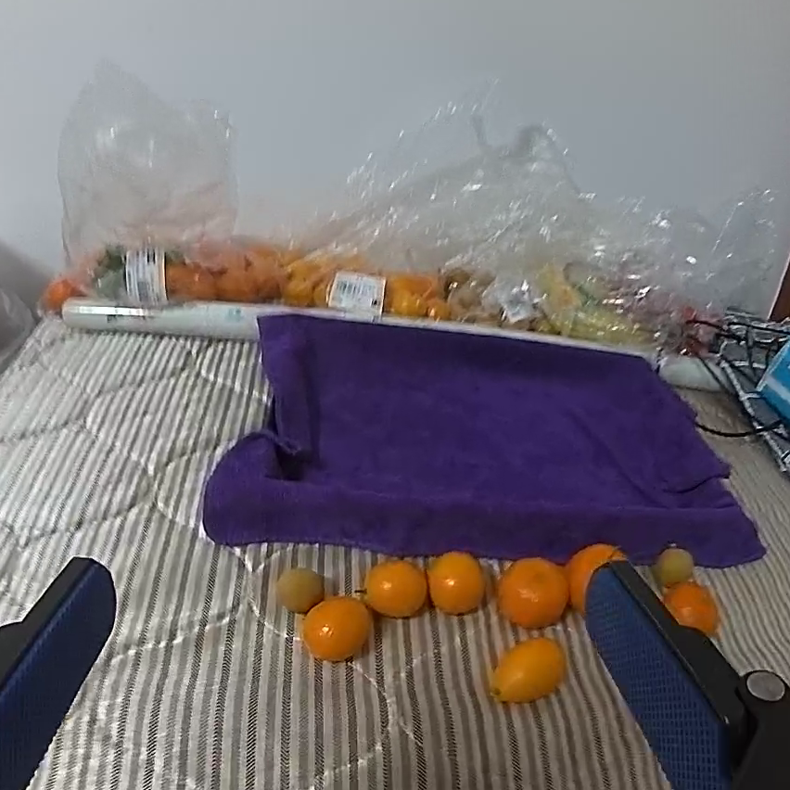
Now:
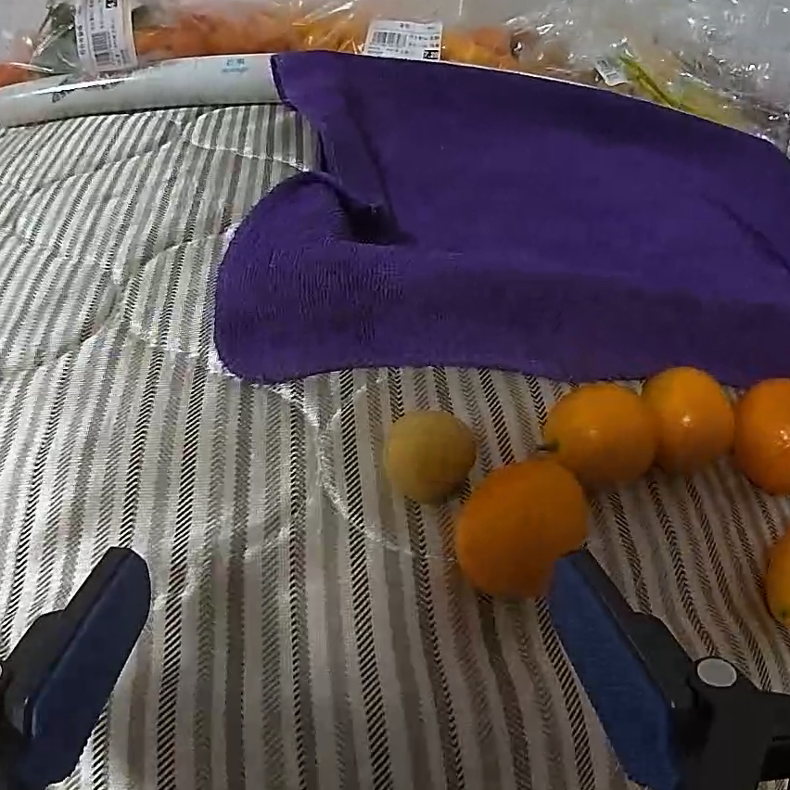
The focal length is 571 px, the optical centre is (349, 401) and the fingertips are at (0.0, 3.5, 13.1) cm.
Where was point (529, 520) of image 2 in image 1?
[335, 623]
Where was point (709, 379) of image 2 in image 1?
[474, 558]
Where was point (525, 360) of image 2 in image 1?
[371, 543]
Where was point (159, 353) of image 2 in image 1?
[173, 522]
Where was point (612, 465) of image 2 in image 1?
[396, 603]
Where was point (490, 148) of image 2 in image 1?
[400, 390]
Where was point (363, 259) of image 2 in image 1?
[279, 489]
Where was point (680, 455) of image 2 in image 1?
[445, 602]
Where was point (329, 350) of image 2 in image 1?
[262, 532]
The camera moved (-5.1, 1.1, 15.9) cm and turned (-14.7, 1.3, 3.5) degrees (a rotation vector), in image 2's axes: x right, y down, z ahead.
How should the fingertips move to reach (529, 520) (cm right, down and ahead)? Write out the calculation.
In image 1: (335, 623)
Lens distortion: small
Corrected for the turn = (335, 623) rotated by (14.7, -1.3, -3.5) degrees = (332, 467)
Parallax in x = 332 − 529 = -197 px
Pixels from centre = 332 − 349 = -17 px
Depth = (focal length × move right − pixels from centre × move ahead) ÷ parallax = (571 × (-5.1) − (-17) × 15.9) ÷ (-197) = (-2912.1 − (-270.3)) ÷ (-197) = -2641.8 ÷ (-197) = 13.4 cm
Right of the camera ≈ 4.4 cm
Down from the camera ≈ 2.9 cm
From the fingertips = (right, down, depth) − fingertips = (4.4, 2.9, 13.4) − (0.0, 3.5, 13.1) = (4.4, -0.6, 0.3) cm
Between the fingers? maybe
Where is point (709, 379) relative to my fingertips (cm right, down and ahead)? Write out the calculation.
In image 1: (474, 558)
Lens distortion: too large to triangulate
Depth ≈ 15.6 cm
Right of the camera ≈ 11.5 cm
Down from the camera ≈ -0.7 cm
From the fingertips = (right, down, depth) − fingertips = (11.5, -0.7, 15.6) − (0.0, 3.5, 13.1) = (11.5, -4.2, 2.5) cm
Between the fingers? no
